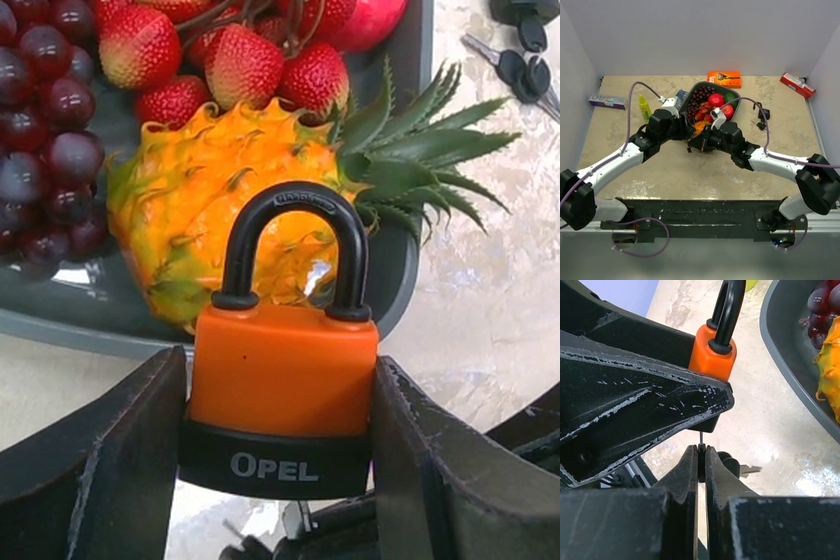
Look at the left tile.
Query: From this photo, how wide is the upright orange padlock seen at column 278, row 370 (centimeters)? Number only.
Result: 4.0
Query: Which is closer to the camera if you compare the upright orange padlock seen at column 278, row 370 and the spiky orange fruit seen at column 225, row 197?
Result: upright orange padlock
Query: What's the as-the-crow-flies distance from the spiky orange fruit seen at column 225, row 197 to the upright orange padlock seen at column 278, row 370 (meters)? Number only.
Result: 0.106
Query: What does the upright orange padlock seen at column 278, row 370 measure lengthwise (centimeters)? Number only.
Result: 7.0
